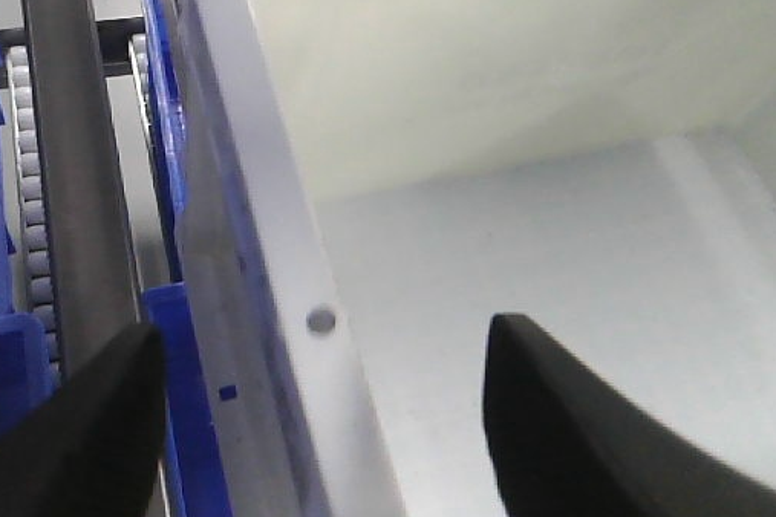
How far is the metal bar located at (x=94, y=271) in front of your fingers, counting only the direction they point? 22.7 cm in the pointing direction.
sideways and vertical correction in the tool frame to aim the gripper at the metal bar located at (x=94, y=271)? Move 10.9 cm to the left and 10.5 cm down.
